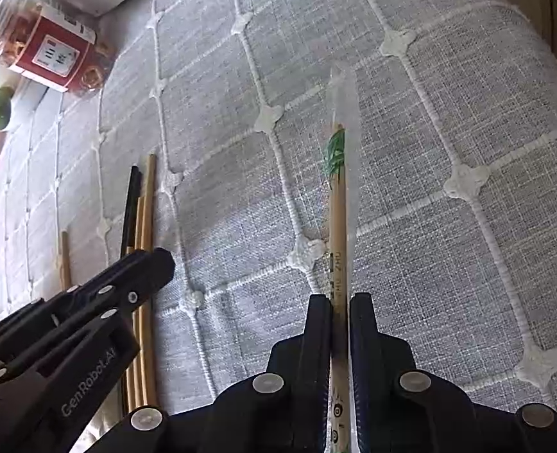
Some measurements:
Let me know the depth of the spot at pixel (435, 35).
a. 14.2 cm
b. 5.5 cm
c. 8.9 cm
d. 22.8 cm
a
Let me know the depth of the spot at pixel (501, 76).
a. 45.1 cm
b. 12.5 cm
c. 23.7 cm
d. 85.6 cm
b
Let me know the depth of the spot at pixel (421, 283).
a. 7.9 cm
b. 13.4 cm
b
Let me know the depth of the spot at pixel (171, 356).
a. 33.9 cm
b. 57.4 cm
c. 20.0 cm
c
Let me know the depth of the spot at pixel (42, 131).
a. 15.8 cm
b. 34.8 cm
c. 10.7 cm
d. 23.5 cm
b
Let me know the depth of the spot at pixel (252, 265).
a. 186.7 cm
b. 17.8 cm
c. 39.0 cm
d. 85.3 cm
b
